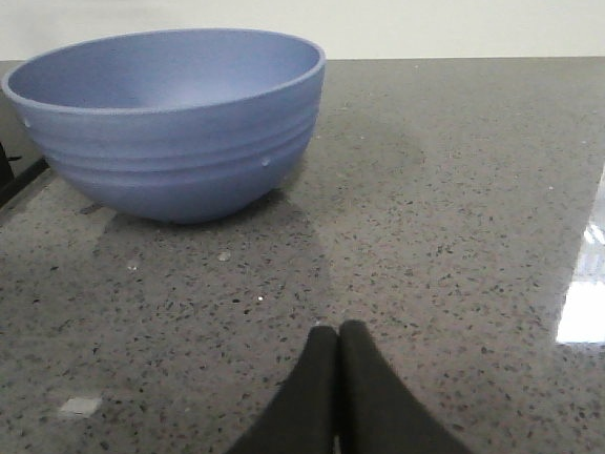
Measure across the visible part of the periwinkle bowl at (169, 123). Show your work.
Physical size ≈ 12.4 cm
Edges: (27, 132), (316, 122)
Size in the image = sqrt((316 - 27)^2 + (132 - 122)^2) = 289 px
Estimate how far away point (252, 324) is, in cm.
20.1
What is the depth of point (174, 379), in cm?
17.8
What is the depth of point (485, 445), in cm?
15.6
